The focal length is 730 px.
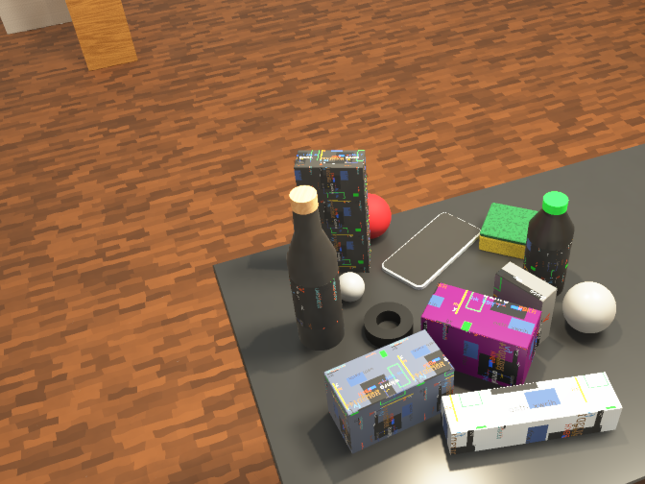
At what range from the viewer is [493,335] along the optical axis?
2.692 ft

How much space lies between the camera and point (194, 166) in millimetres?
2602

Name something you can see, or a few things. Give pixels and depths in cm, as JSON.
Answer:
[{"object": "ball", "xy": [351, 286], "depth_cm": 96.2}, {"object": "box", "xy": [388, 390], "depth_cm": 78.4}, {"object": "bottle", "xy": [314, 275], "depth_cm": 84.0}]

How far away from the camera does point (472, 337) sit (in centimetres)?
83.2

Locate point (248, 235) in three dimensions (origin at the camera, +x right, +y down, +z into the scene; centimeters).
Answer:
(-23.3, -2.0, 229.8)

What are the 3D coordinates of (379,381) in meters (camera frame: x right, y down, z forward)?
(0.062, 0.153, 0.793)

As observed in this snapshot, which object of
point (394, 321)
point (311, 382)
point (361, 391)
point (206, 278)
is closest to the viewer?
point (361, 391)

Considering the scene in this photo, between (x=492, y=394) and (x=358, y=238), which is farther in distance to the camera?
(x=358, y=238)

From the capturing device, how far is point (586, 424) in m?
0.792

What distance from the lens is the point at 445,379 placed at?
80.5 cm

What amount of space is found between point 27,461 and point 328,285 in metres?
1.235

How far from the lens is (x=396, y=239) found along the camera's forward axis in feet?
3.524

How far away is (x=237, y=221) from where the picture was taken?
2.355 m

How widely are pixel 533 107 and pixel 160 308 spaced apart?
5.111ft

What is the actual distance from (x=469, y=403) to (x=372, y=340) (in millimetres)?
168

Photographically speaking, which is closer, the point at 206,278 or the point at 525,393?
the point at 525,393

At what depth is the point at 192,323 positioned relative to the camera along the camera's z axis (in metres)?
2.042

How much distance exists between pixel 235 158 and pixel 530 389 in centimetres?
194.6
